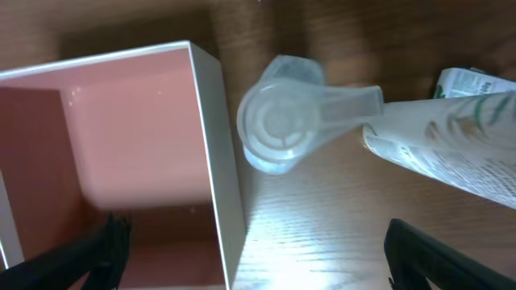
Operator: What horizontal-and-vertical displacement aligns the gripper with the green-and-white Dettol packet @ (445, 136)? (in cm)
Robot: right 8.1 cm, up 2.8 cm
